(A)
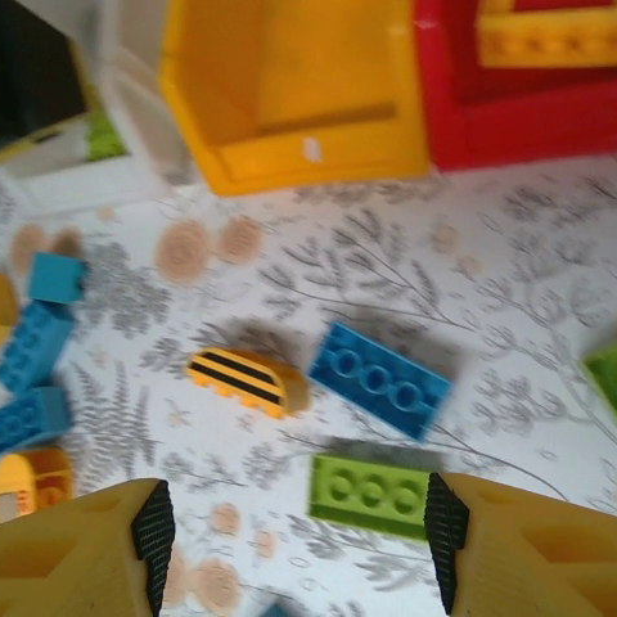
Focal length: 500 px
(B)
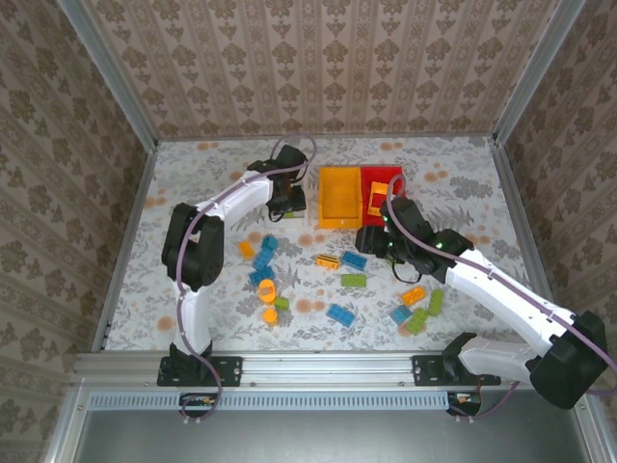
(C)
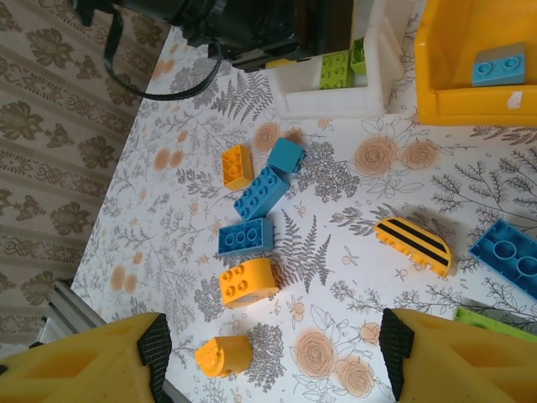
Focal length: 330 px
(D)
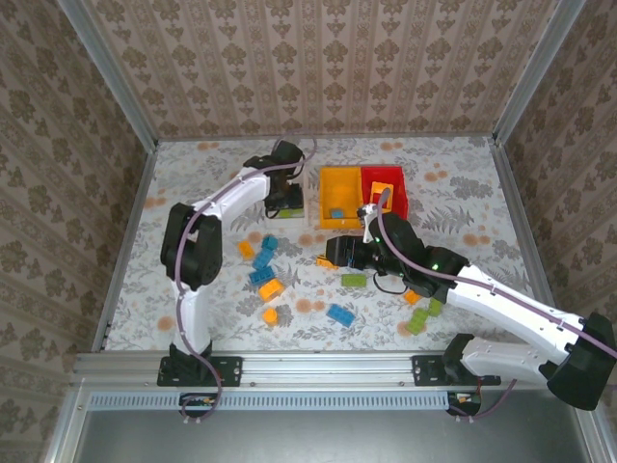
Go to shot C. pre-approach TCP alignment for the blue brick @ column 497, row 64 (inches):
7 right, 2 up
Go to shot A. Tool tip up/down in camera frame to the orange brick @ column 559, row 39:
up
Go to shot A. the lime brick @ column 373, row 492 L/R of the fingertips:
right
